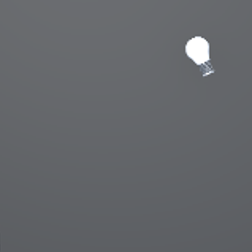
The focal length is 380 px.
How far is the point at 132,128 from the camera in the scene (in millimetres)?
373

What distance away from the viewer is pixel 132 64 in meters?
0.37

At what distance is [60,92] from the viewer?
0.38 m

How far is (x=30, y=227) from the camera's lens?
0.40m

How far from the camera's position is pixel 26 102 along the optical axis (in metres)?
0.39
